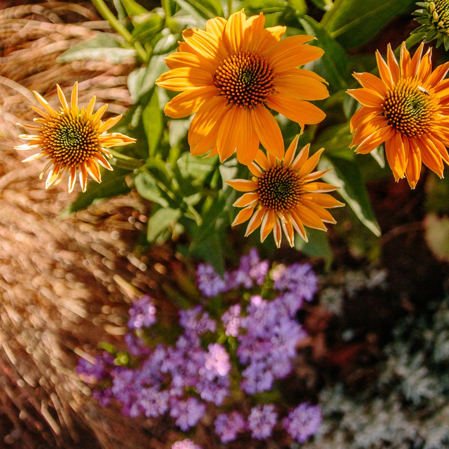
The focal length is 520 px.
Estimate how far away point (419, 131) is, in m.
0.265
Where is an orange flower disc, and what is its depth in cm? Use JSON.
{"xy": [242, 86], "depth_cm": 25.7}
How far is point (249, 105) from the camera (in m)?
0.264
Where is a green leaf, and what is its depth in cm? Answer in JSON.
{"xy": [375, 11], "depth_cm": 31.5}
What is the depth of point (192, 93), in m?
0.256
